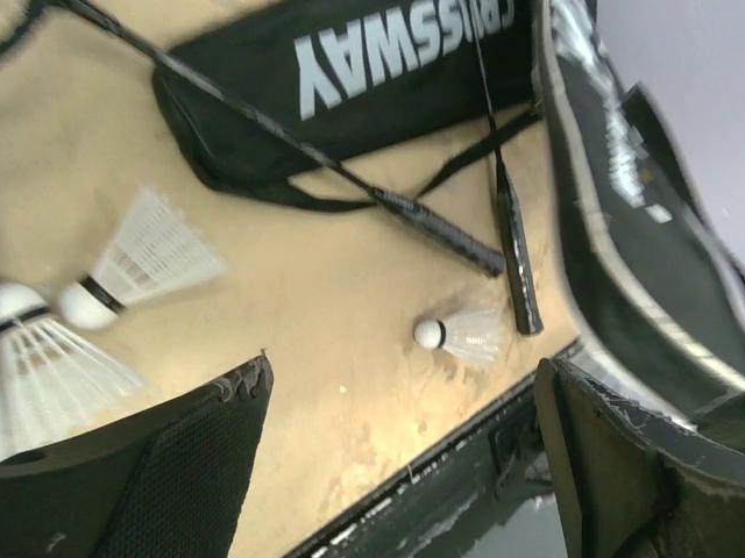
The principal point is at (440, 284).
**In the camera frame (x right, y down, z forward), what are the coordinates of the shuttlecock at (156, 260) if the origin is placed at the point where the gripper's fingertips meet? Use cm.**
(-16.3, -3.9, 15.0)

